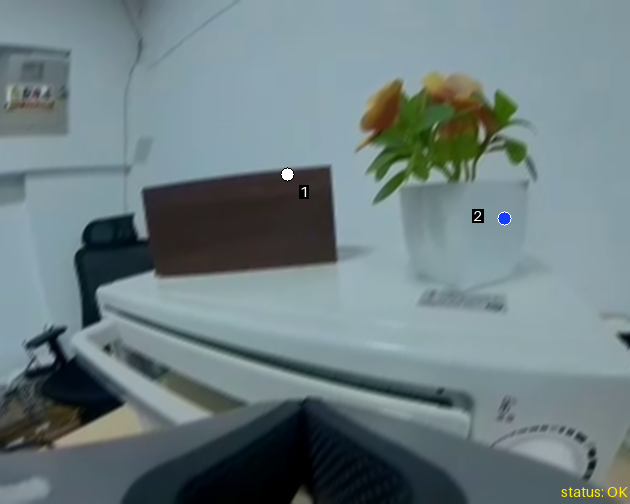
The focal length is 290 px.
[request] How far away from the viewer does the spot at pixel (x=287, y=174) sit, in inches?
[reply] 10.9
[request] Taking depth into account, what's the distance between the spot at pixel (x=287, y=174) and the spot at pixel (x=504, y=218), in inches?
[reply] 7.6
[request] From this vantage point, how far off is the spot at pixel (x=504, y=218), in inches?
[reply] 6.3
